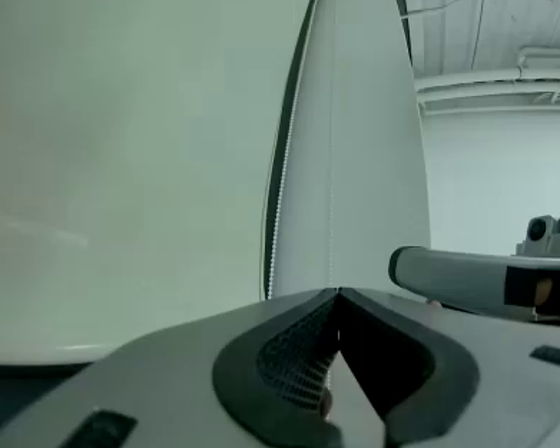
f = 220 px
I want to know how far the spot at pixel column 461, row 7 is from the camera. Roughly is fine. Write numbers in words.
seventy-five centimetres
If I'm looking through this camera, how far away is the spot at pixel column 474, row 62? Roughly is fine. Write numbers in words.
one hundred sixteen centimetres
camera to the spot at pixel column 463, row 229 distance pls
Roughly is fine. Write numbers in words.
one hundred sixty-one centimetres
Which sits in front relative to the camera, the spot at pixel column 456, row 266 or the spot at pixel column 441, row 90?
the spot at pixel column 456, row 266
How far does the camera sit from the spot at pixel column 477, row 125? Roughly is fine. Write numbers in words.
one hundred forty-six centimetres
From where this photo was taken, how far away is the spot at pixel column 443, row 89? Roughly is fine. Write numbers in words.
one hundred twenty-nine centimetres
